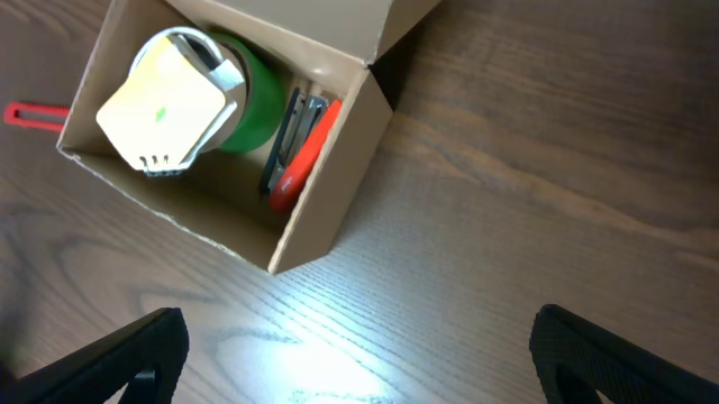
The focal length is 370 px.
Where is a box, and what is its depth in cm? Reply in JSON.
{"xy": [320, 37], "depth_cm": 20.8}
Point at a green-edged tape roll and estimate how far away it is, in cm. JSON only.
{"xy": [261, 119], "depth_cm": 28.8}
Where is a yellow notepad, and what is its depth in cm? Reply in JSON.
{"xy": [155, 116], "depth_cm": 22.4}
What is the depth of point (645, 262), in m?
0.254
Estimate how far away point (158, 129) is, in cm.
22.4
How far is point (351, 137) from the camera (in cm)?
22.9
